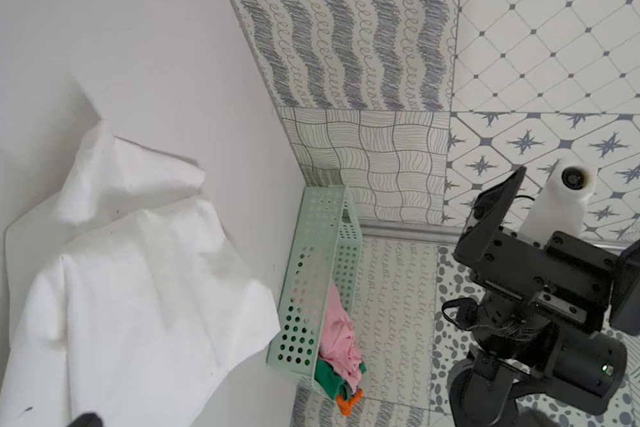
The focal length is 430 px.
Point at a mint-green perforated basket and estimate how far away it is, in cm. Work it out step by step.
Pixel: (325, 254)
Edge pixels: (299, 380), (342, 187)
Size in the image = sqrt((342 - 299)^2 + (380 - 187)^2) = 198 px
Actual size ≈ 32.1 cm
Distance from the camera = focal length * actual size / size in the image = 430 * 32.1 / 198 = 69.7 cm
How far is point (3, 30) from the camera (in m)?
0.252
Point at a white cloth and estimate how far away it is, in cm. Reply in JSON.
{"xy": [144, 310], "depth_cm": 31.1}
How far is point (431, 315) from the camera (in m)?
0.894
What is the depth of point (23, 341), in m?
0.245
